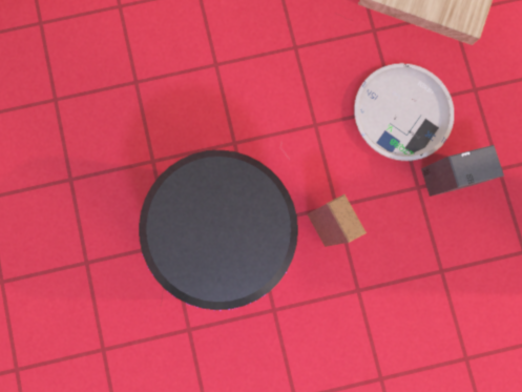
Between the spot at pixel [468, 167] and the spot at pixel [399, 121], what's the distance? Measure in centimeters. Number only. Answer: 6.4
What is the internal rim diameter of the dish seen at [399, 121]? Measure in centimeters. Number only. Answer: 5.7
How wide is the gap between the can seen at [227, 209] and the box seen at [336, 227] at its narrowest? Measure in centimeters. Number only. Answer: 2.2
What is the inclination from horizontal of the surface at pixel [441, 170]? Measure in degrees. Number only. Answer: 90
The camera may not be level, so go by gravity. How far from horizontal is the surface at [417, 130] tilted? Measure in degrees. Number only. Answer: 0
